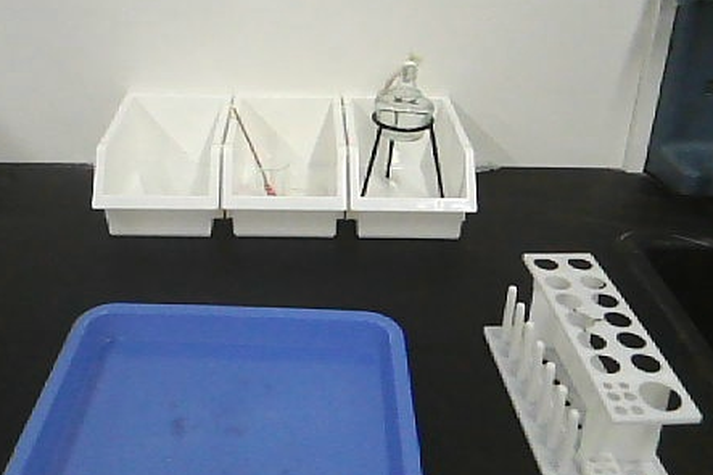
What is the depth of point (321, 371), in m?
0.779
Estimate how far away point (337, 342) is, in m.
0.814
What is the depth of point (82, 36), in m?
1.125
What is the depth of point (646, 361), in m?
0.653
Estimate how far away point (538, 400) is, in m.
0.725
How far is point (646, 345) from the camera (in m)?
0.674
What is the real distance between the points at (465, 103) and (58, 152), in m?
0.612
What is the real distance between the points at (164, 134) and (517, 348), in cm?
61.0
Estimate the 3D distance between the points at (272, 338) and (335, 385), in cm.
8.9
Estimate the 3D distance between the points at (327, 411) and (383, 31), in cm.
57.1
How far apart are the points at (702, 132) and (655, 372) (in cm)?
60.9
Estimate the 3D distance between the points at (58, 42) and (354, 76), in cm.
42.7
